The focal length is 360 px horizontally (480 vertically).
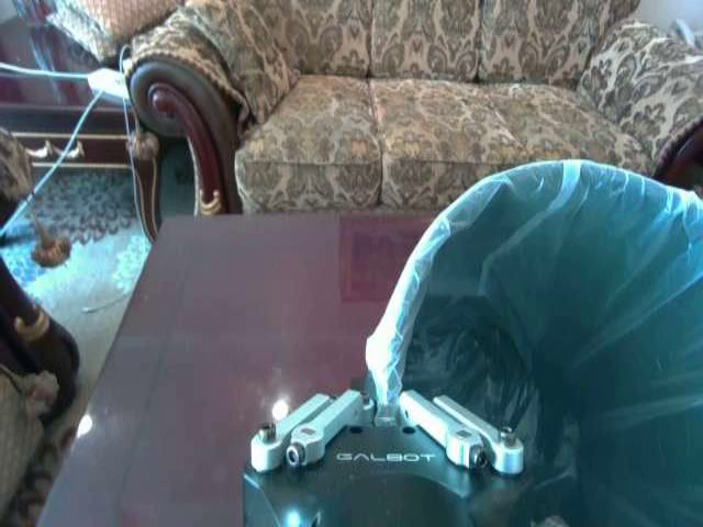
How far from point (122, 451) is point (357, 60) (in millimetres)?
1507

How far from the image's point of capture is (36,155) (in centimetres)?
131.8

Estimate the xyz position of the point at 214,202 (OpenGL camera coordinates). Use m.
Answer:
(-0.541, 0.184, -1.349)

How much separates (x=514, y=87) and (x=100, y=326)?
6.404 feet

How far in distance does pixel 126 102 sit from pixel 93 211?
0.62 m

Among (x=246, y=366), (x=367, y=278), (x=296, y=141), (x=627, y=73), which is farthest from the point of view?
(x=627, y=73)

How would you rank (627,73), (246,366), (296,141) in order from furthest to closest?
1. (627,73)
2. (296,141)
3. (246,366)

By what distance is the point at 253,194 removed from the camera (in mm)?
1325

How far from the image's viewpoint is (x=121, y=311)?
1379 millimetres

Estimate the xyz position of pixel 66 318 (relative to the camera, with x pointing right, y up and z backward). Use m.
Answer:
(-1.105, -0.147, -1.340)

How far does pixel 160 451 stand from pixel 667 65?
2.00m

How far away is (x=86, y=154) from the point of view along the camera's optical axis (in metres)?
1.35

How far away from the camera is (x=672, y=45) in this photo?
1508mm

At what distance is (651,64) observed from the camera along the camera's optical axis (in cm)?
150.7

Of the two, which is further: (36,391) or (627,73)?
(627,73)

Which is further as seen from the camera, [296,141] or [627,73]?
[627,73]

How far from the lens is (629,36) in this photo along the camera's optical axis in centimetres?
164.0

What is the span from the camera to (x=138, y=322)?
0.70 meters

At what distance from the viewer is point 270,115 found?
136.5cm

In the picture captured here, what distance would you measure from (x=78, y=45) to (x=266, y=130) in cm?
97.4

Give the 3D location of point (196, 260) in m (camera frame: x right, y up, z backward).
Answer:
(-0.375, 0.012, -0.825)

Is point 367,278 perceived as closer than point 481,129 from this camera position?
Yes

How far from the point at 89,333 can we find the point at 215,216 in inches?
30.51
